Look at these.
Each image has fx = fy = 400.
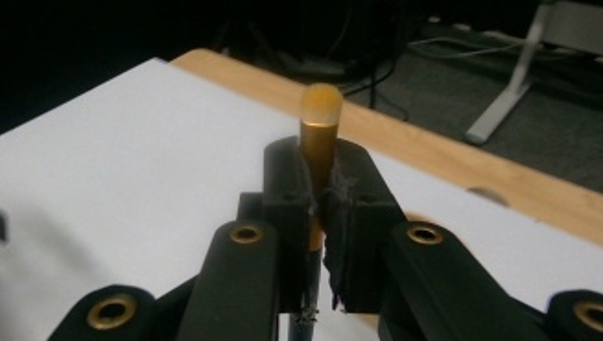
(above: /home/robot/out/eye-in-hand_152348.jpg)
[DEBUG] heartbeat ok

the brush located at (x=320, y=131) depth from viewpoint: 3.6 inches
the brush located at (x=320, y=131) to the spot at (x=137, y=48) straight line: 51.8 inches
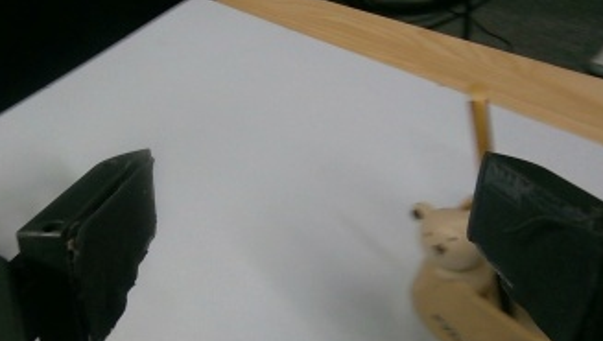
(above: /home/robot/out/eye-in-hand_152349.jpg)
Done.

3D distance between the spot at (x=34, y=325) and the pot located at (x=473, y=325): 6.9 inches
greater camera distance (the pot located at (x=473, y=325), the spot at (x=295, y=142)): the spot at (x=295, y=142)
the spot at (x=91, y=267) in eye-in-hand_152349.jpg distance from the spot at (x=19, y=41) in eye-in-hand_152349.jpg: 36.1 inches
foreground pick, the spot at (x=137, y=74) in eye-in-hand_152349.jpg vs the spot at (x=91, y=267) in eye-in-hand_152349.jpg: the spot at (x=91, y=267) in eye-in-hand_152349.jpg
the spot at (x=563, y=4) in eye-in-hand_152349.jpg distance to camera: 56.2 inches
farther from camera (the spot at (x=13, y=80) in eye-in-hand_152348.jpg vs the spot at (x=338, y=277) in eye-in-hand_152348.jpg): the spot at (x=13, y=80) in eye-in-hand_152348.jpg
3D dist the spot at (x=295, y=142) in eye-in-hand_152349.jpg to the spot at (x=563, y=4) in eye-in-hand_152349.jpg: 59.5 inches
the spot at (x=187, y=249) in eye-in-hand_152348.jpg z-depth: 15.0 inches
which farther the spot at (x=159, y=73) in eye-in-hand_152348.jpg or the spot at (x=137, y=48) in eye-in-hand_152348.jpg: the spot at (x=137, y=48) in eye-in-hand_152348.jpg
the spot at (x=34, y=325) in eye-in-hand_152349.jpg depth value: 2.5 inches
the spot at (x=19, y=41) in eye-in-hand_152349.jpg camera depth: 29.7 inches
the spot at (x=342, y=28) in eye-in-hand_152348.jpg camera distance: 64.0 inches
